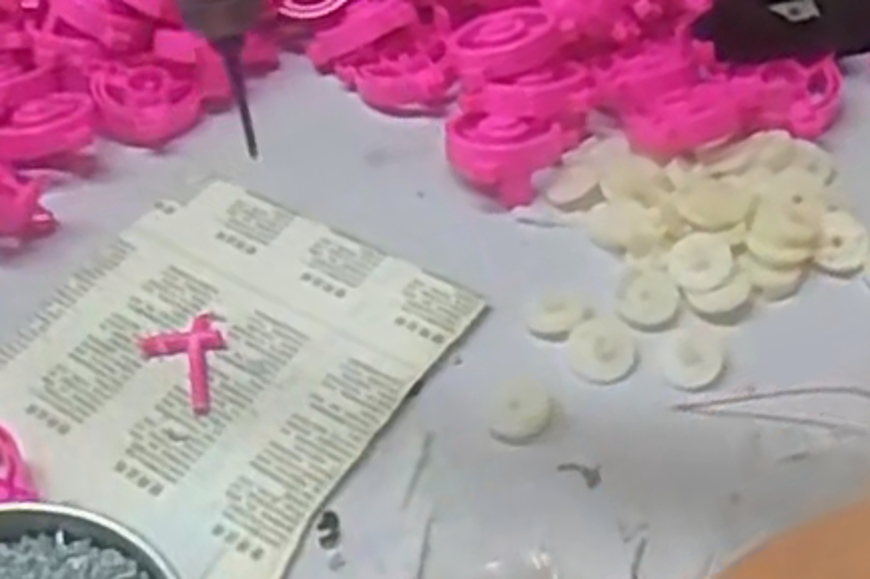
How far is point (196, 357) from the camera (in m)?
0.44
